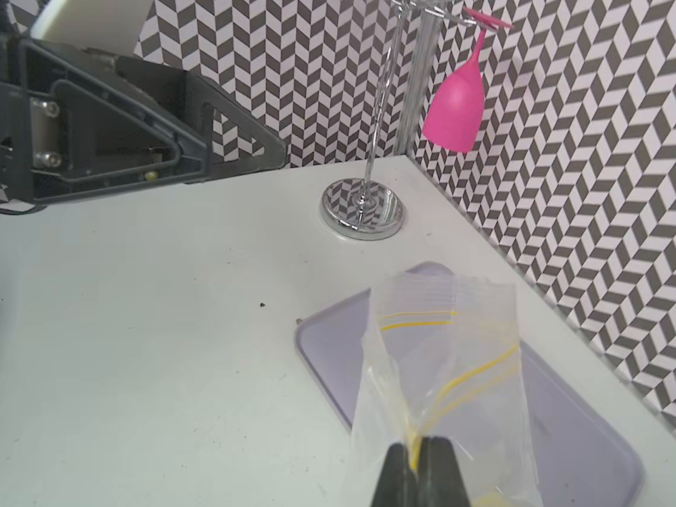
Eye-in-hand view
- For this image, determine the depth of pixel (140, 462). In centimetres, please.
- 40.0 cm
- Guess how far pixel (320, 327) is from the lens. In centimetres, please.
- 52.9 cm
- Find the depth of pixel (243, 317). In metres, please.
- 0.528 m
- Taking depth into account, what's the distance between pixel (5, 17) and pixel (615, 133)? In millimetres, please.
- 598 mm
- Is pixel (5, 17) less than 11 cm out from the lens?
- no
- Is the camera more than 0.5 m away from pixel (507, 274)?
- yes
